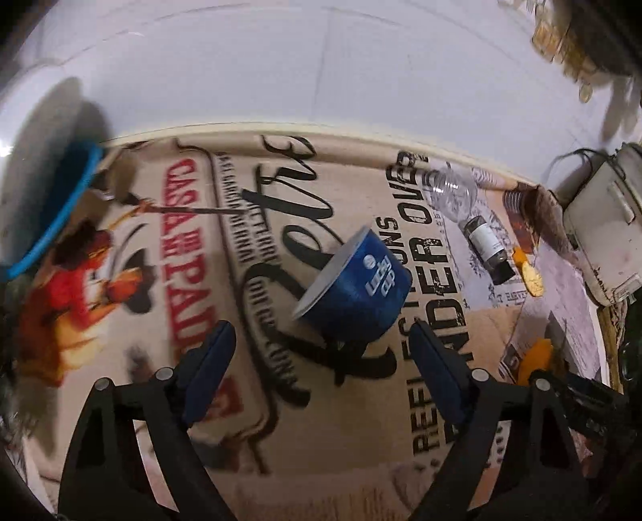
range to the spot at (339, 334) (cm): 13
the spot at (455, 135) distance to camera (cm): 23
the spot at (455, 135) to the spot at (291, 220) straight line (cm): 22
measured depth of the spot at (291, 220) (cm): 21
